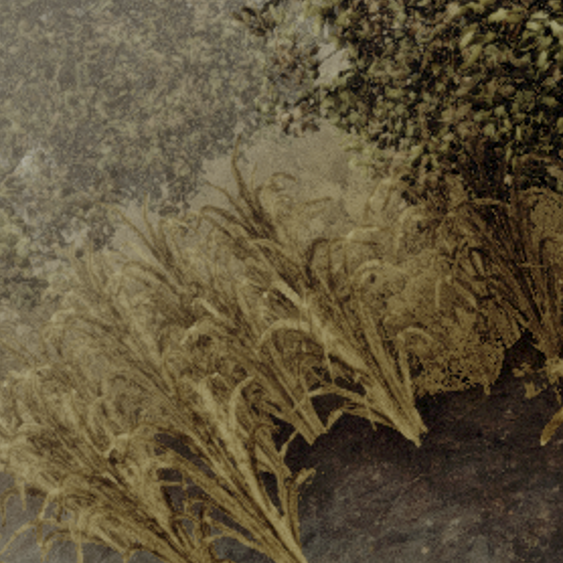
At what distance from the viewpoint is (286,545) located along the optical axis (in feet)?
12.3

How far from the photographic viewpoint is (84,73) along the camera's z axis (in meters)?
7.71

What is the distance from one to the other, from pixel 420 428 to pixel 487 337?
781 mm

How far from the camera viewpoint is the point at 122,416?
5114mm

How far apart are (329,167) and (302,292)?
419 cm

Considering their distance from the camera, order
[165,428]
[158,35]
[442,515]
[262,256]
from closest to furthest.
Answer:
[165,428], [442,515], [262,256], [158,35]

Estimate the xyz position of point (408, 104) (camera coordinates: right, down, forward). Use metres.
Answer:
(0.73, -1.04, 3.98)

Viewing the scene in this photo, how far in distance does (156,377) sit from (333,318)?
5.54 ft

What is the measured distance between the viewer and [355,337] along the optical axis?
3953mm

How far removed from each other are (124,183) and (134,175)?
10.2 inches

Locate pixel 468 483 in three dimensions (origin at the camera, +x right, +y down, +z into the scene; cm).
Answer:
(105, 116, 377)

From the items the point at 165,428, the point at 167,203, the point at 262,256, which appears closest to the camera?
the point at 165,428

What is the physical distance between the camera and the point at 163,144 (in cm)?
851

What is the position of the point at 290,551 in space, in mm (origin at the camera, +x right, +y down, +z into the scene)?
(40, 1598, 3767)

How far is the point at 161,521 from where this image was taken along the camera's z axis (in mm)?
3496

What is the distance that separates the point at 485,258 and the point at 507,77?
110cm

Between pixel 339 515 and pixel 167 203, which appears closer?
pixel 339 515

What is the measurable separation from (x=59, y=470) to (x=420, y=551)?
2320 mm

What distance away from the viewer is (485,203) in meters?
3.88

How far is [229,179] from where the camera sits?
1188cm

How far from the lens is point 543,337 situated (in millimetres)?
4204

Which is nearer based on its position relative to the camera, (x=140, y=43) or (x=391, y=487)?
(x=391, y=487)
